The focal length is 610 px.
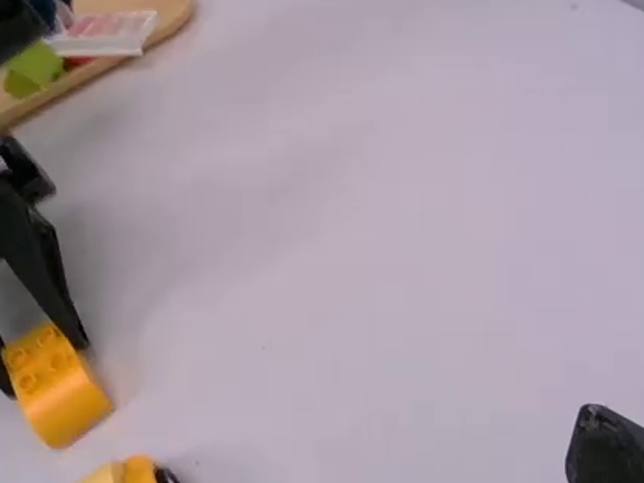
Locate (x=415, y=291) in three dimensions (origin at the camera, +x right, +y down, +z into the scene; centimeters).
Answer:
(4.2, 2.3, 28.8)

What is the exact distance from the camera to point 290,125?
37.0 centimetres

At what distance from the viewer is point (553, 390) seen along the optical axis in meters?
0.25

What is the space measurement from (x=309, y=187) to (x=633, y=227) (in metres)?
0.16

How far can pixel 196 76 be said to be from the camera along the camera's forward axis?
0.42 metres

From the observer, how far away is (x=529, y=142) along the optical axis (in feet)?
1.07

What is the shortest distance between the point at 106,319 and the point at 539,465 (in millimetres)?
211

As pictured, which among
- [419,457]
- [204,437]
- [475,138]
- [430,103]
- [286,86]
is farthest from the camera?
[286,86]

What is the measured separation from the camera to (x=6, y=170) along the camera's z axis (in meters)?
0.28

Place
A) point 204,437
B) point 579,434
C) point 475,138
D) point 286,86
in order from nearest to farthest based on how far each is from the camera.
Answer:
point 579,434 → point 204,437 → point 475,138 → point 286,86

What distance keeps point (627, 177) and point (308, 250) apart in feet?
0.52

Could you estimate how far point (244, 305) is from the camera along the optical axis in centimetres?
30.0

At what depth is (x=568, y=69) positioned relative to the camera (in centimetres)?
35.5

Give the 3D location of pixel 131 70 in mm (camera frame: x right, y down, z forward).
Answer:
(-143, -128, 441)

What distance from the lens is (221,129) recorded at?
1.251 feet

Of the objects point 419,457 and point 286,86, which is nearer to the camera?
point 419,457

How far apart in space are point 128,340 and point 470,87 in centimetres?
23.8

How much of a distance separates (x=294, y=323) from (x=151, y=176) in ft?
0.47

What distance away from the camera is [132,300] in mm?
315

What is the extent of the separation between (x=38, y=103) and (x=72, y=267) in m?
0.16

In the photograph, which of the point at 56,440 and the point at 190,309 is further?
the point at 190,309

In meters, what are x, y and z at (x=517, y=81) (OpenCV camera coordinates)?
(0.111, -0.092, 0.356)

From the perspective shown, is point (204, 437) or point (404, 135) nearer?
point (204, 437)
